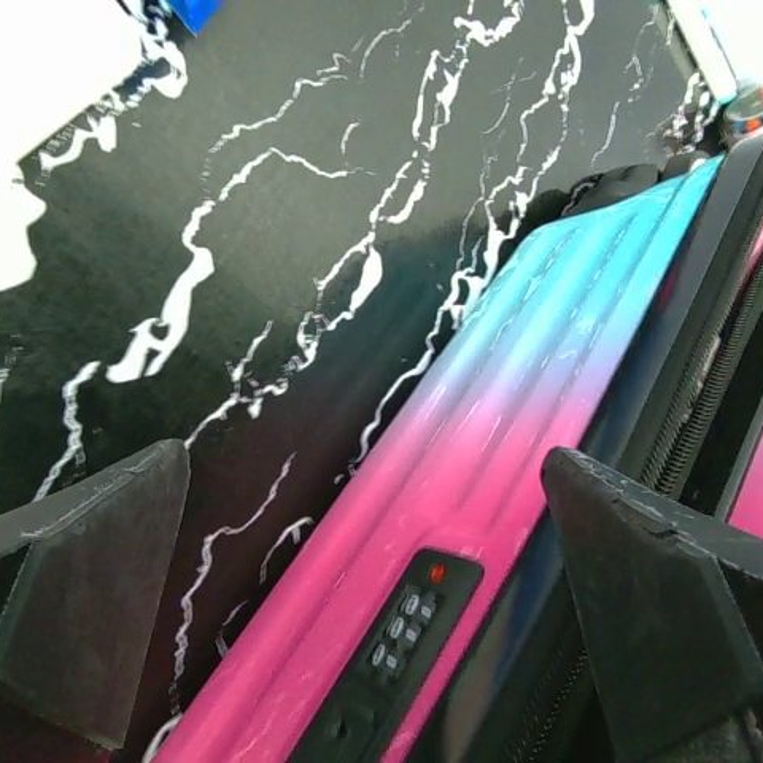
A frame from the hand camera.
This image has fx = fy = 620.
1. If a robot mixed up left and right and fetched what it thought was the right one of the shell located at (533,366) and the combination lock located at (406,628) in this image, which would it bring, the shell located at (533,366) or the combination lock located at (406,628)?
the combination lock
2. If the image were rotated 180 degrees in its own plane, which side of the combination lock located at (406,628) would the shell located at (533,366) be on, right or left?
left
